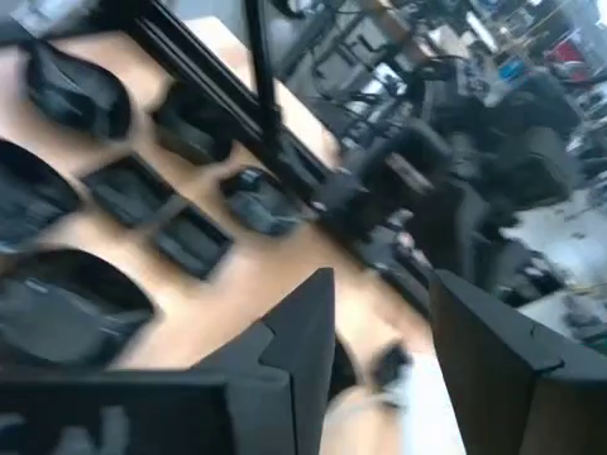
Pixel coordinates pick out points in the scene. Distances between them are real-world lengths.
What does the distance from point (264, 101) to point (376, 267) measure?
0.806ft

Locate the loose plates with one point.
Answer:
(46, 310)

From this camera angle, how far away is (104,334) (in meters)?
0.28

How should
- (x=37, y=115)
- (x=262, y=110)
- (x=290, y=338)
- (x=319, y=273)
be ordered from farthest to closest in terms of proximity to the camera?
(x=262, y=110), (x=37, y=115), (x=319, y=273), (x=290, y=338)

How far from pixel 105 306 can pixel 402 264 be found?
0.37 metres

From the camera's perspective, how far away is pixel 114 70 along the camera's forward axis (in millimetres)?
466

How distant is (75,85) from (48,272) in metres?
0.20

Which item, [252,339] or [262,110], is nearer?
[252,339]

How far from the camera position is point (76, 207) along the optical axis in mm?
321

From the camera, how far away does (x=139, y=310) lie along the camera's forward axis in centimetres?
29.9

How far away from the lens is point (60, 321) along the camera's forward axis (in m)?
0.27

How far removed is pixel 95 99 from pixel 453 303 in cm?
41.2

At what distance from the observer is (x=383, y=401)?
0.44 meters

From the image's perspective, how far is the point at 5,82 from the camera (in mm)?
376

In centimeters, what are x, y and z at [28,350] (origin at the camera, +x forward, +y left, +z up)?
(25.2, 16.0, -7.2)

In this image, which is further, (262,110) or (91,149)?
(262,110)

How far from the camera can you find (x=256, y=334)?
71 millimetres

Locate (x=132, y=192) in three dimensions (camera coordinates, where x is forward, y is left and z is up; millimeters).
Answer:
(375, 149, 30)
